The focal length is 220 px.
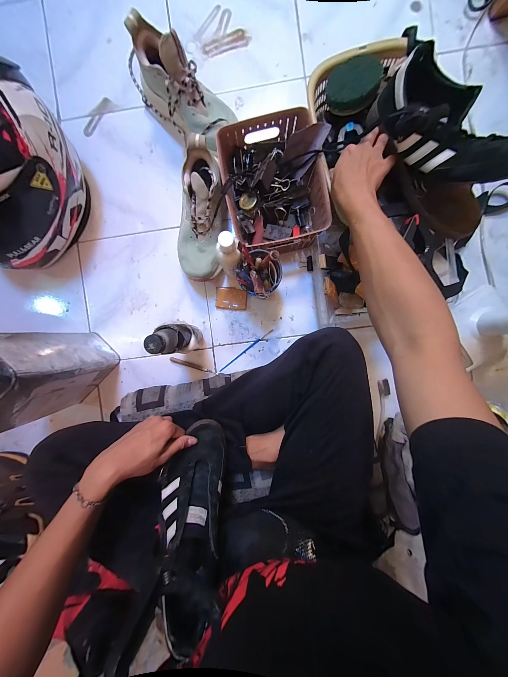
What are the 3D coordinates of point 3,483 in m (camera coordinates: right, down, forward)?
(-0.545, 0.316, 0.479)

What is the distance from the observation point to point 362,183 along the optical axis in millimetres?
340

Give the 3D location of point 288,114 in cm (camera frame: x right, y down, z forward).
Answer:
(6.8, -43.8, 42.9)

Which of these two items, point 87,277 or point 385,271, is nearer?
point 385,271

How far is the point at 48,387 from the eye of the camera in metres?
0.385

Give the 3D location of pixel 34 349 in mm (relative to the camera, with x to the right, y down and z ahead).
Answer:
(-368, 18, 369)

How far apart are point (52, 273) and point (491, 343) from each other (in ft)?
3.367

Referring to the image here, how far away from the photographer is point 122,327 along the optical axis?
1.783ft

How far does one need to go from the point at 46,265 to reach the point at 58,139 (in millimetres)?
267

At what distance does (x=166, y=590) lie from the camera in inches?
10.88

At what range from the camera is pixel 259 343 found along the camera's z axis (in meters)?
0.533

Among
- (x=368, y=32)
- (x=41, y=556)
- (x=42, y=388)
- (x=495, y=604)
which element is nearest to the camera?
(x=495, y=604)

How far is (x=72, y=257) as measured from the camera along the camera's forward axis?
0.547 meters

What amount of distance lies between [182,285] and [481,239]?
70.2 cm

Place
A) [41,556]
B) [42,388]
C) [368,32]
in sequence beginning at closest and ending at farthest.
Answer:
[41,556]
[42,388]
[368,32]

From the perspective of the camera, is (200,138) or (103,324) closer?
(200,138)

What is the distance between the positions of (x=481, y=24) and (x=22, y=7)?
107.9 centimetres

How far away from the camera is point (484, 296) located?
1.524 ft

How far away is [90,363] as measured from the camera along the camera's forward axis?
0.454 meters

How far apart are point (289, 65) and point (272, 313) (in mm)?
583

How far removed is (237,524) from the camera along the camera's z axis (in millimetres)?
389

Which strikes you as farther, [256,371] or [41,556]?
[256,371]

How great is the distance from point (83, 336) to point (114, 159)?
1.437 ft
